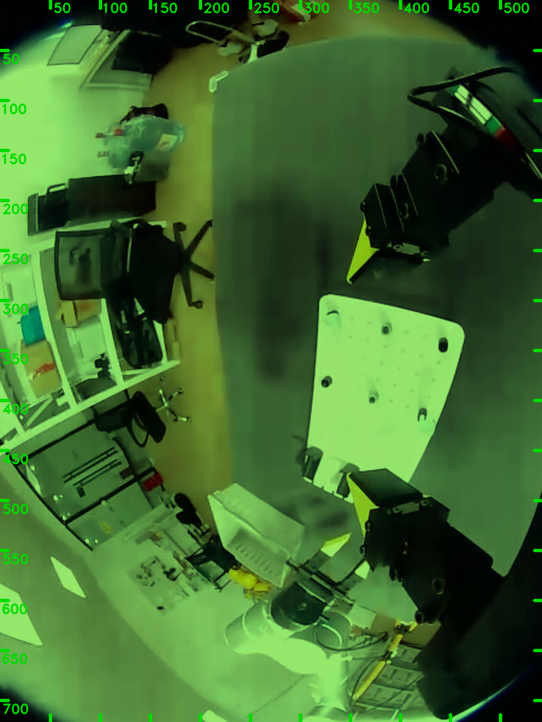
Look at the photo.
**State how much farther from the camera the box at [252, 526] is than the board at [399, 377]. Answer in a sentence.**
From the viewpoint, the box at [252, 526] is farther than the board at [399, 377] by approximately 21.7 centimetres.

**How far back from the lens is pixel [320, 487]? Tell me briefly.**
Looking through the camera, pixel [320, 487] is about 37.6 centimetres away.

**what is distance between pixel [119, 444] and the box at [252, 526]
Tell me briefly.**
Straight-line distance, pixel [119, 444] to the box at [252, 526]: 407.9 centimetres.

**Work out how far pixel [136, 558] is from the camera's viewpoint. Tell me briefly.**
Pixel [136, 558] sits 305.0 centimetres from the camera.

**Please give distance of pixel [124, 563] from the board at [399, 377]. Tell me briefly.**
From pixel [124, 563] to the board at [399, 377] it is 523.6 centimetres.

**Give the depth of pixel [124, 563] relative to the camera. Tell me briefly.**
The image puts pixel [124, 563] at a depth of 289.7 centimetres.

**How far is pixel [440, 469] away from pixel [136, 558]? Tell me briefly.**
distance from pixel [440, 469] to pixel [136, 558] is roughly 510.6 centimetres

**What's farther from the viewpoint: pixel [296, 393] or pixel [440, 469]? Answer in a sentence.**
Between pixel [296, 393] and pixel [440, 469], the greater distance from the camera belongs to pixel [296, 393].

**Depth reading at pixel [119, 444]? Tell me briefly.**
Pixel [119, 444] is at a depth of 354.2 centimetres.

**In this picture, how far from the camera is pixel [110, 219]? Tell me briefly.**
Pixel [110, 219] appears at a camera distance of 144.6 centimetres.

